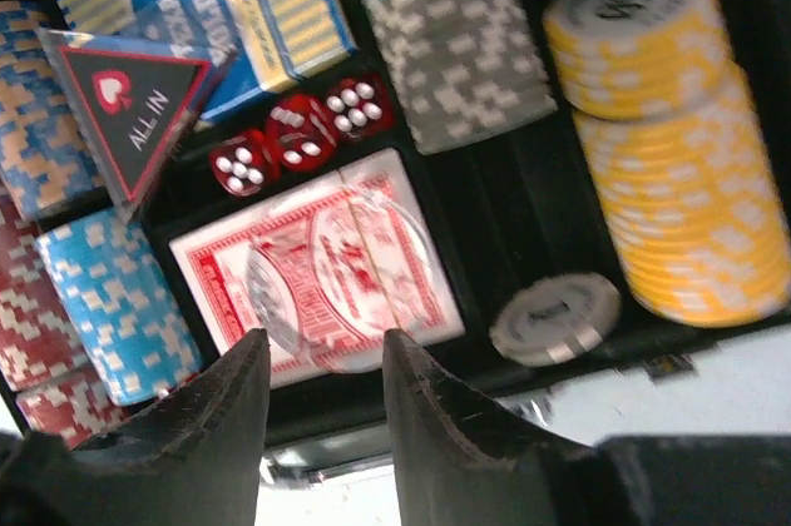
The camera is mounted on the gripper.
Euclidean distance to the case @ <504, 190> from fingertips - 8.1 cm.
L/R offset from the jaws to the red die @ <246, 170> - 2.6 cm left.
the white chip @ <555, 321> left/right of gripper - Right.
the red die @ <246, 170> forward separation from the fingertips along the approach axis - 5.9 cm.
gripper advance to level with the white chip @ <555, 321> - 1.1 cm.
